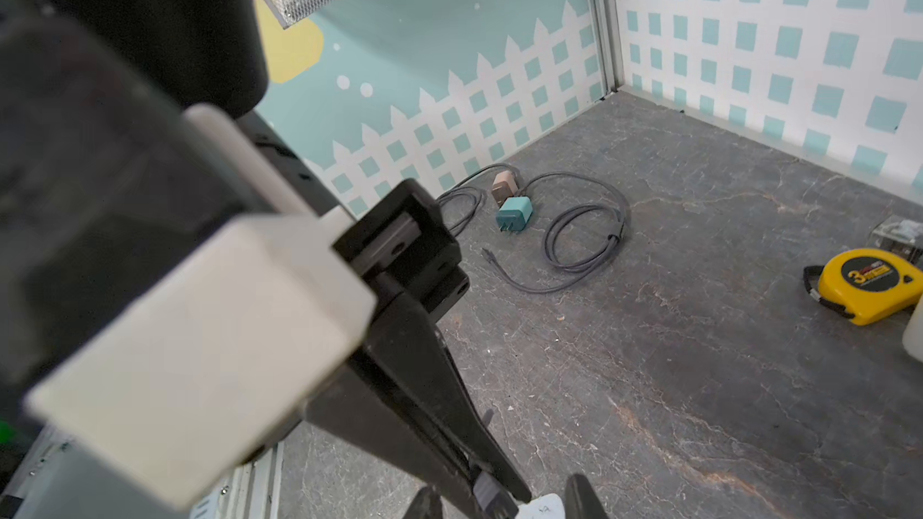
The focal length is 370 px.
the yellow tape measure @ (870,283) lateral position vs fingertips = right 12 inches
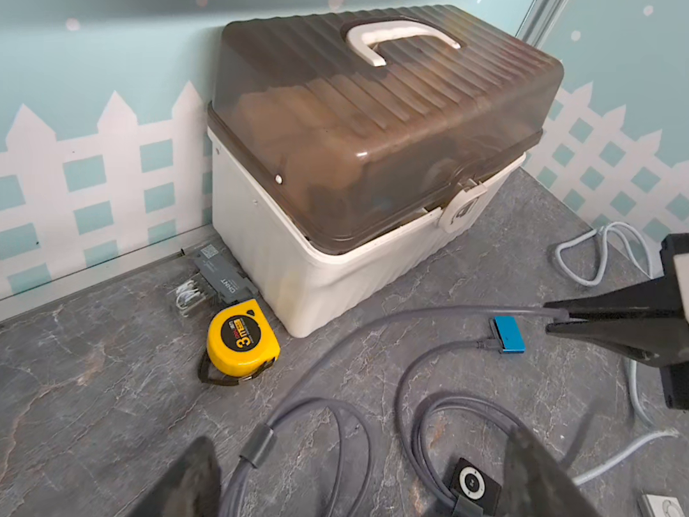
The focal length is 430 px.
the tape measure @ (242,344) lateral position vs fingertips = left 4 inches
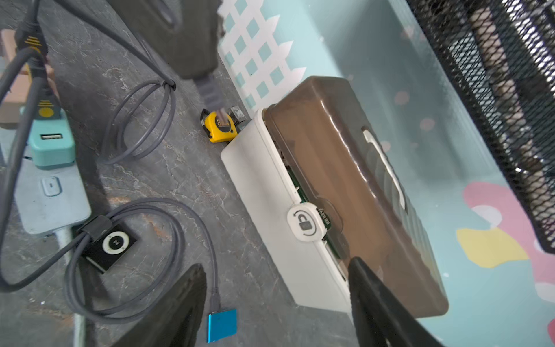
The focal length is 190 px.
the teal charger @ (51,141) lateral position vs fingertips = left 8 inches
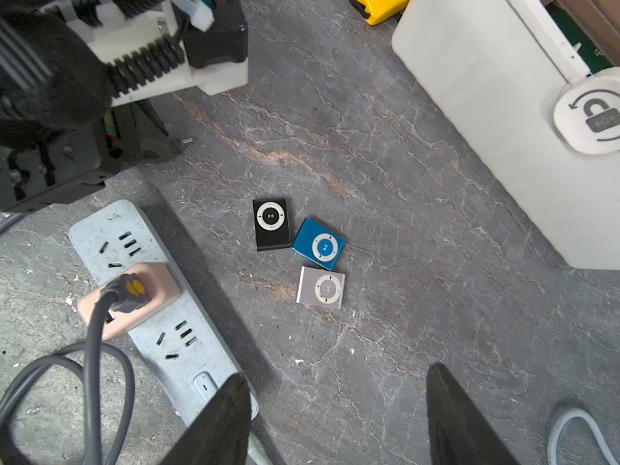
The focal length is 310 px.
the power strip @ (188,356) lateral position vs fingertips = left 4 inches
